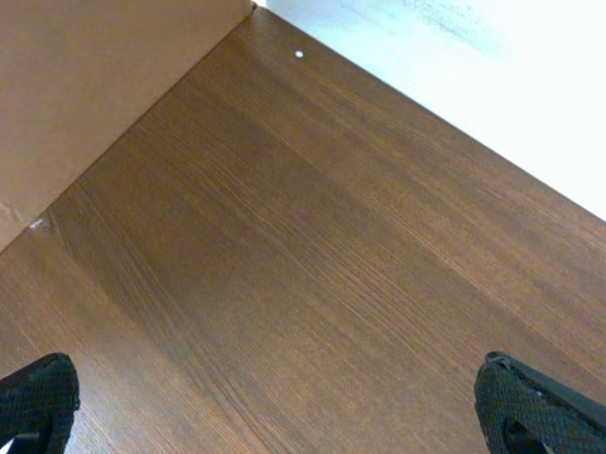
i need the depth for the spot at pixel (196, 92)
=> approx. 54.7 cm
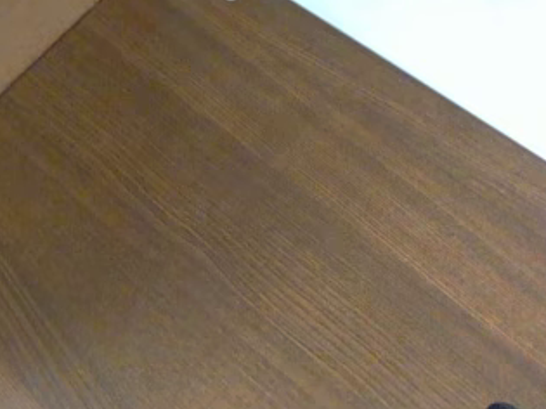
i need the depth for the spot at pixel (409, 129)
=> approx. 52.0 cm
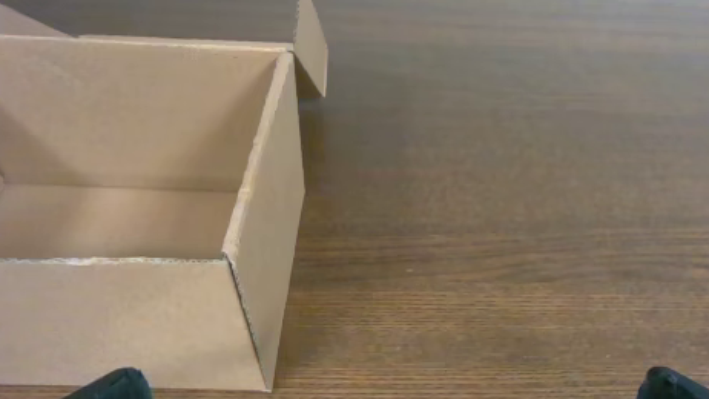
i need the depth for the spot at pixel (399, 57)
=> approx. 45.5 cm
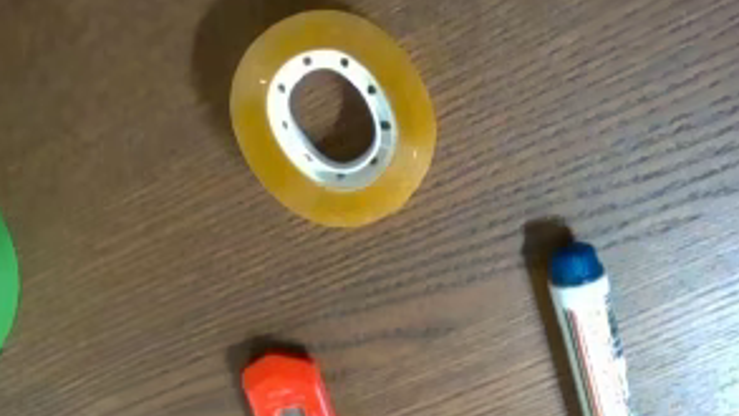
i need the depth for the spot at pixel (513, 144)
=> approx. 24.2 cm
